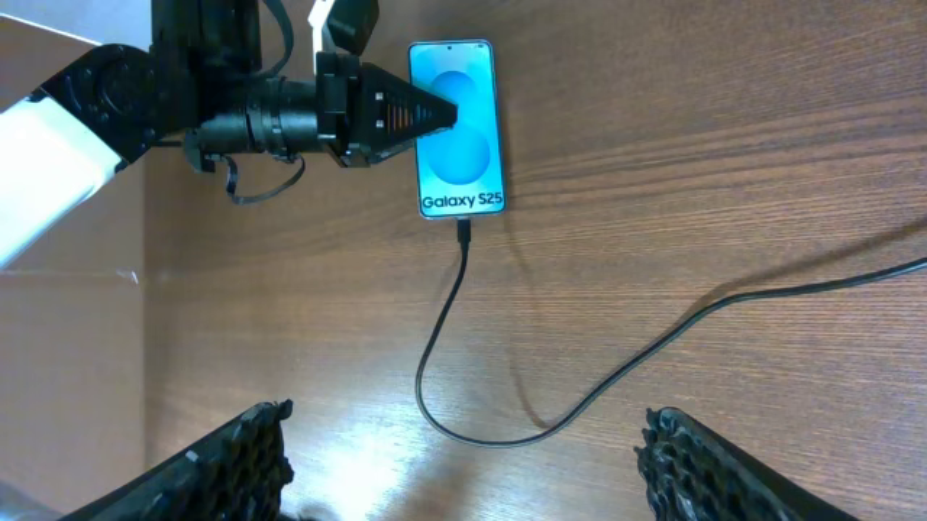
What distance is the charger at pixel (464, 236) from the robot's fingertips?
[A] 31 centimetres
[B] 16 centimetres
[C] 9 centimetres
A
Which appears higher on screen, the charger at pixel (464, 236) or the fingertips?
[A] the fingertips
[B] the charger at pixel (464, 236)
B
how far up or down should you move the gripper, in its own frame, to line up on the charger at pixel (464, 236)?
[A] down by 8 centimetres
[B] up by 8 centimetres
A
